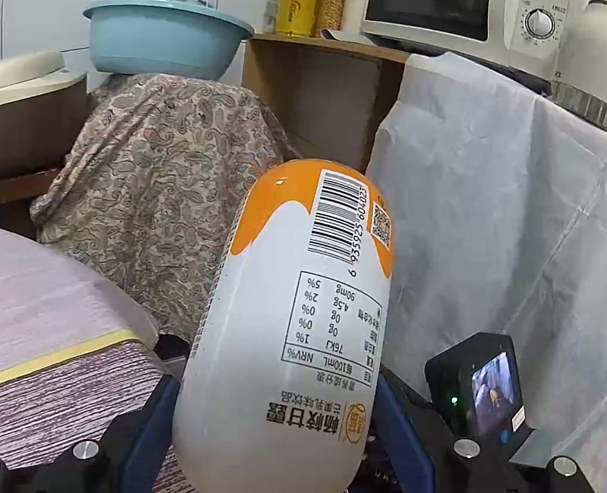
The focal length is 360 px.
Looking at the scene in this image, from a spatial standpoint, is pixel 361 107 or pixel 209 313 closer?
pixel 209 313

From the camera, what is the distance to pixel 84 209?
514 millimetres

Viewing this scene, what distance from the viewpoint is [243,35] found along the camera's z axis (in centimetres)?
62.6

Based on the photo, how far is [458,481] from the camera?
6.3cm

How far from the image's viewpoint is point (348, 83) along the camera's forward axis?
0.886 metres

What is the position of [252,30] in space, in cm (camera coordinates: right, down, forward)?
(-9.3, -43.3, 62.3)

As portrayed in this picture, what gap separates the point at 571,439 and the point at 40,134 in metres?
0.800

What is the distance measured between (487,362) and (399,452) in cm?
16.1

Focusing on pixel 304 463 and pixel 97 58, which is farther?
pixel 97 58

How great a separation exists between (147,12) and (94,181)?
304 millimetres

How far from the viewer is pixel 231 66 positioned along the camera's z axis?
98.2 cm

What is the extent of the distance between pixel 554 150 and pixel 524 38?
21.4cm

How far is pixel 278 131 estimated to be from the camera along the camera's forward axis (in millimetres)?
724

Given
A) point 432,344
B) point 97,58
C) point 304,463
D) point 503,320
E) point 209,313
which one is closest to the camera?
point 304,463

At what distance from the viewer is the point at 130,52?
0.518 meters

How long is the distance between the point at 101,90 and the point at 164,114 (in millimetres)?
184

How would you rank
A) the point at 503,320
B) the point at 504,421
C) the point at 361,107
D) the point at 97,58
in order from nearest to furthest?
the point at 504,421 < the point at 503,320 < the point at 97,58 < the point at 361,107

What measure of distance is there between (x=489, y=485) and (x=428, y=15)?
70.0cm

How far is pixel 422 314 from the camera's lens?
48.5cm

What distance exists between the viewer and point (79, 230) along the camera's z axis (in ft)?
1.731

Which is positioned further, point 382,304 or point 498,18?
point 498,18

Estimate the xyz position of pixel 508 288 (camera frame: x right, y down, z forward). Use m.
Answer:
(0.257, 0.045, 0.398)

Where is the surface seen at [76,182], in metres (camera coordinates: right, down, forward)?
(-0.351, -0.110, 0.483)
